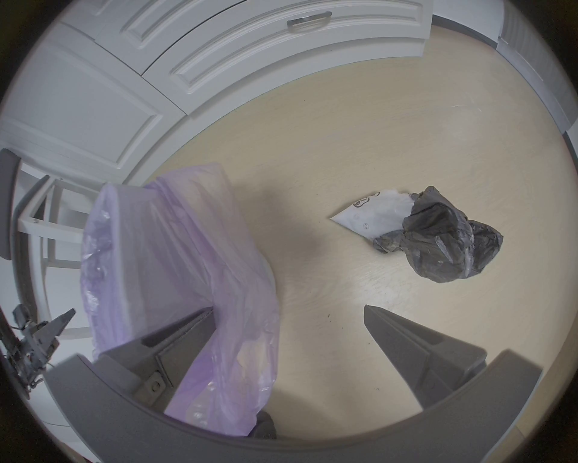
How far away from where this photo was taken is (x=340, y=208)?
10.23 inches

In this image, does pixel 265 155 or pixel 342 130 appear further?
pixel 265 155

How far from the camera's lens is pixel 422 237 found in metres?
0.111

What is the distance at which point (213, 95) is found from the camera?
314 millimetres

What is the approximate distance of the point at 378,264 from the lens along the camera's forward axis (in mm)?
228

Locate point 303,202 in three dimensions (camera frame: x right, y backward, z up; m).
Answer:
(0.027, -0.283, 0.056)

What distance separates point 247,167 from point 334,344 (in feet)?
1.300

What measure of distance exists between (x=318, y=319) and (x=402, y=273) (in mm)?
159

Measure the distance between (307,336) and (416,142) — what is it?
16.72 inches

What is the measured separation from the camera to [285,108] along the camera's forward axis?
333mm

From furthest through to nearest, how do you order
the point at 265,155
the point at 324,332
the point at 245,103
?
1. the point at 245,103
2. the point at 265,155
3. the point at 324,332

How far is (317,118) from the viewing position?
302 mm

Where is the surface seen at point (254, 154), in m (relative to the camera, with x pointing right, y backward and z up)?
(-0.080, -0.336, 0.182)

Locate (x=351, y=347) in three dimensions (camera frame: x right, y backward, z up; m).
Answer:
(0.106, -0.217, -0.195)

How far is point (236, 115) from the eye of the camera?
384 mm

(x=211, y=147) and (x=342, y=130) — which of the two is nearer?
(x=342, y=130)

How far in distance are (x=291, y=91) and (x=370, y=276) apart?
48.9 cm

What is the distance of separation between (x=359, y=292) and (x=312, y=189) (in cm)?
19.7

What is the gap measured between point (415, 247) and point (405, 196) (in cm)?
8.9

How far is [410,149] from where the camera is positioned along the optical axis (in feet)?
0.764

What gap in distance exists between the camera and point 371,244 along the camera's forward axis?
0.235 metres

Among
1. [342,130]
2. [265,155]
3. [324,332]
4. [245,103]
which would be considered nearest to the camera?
[324,332]

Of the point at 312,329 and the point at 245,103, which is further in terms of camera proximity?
the point at 245,103
